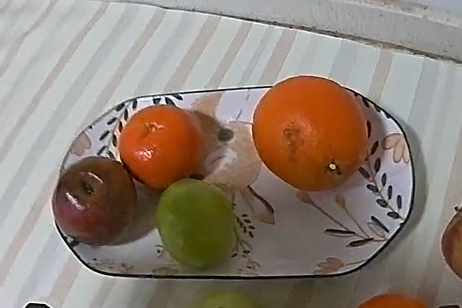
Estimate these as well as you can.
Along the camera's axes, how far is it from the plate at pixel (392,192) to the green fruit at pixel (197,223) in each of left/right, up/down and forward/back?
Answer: 13.5 cm left, then 1.8 cm down, then 2.1 cm back
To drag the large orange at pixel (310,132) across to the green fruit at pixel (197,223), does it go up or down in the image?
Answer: down
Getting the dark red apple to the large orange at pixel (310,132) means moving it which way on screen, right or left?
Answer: right
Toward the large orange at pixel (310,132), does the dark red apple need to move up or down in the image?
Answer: up
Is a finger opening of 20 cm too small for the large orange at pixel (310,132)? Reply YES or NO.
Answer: NO
